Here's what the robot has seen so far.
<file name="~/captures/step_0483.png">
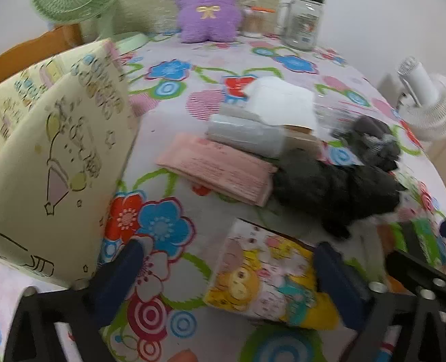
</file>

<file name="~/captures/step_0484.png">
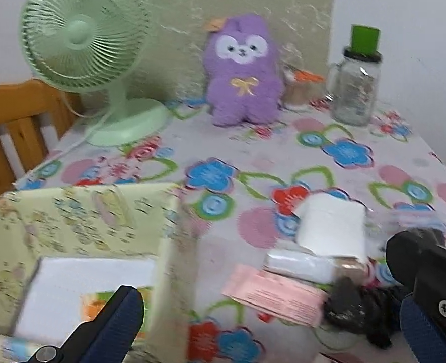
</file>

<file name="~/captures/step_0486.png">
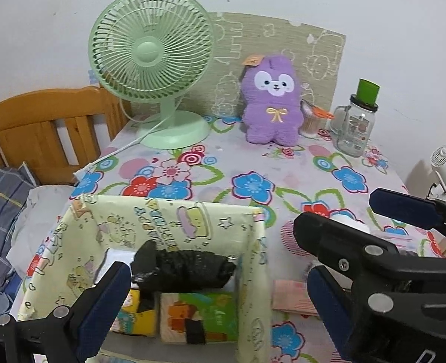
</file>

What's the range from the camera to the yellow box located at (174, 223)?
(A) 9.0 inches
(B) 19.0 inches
(A) 9.0 inches
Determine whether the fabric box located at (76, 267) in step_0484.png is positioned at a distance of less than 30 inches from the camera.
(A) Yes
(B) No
(A) Yes
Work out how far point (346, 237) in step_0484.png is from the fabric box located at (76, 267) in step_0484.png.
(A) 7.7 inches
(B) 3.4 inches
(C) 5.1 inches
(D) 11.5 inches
(D) 11.5 inches
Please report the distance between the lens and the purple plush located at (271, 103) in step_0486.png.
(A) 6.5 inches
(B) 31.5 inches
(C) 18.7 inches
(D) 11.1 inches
(C) 18.7 inches
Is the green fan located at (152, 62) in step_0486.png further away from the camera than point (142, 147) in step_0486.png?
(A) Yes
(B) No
(B) No
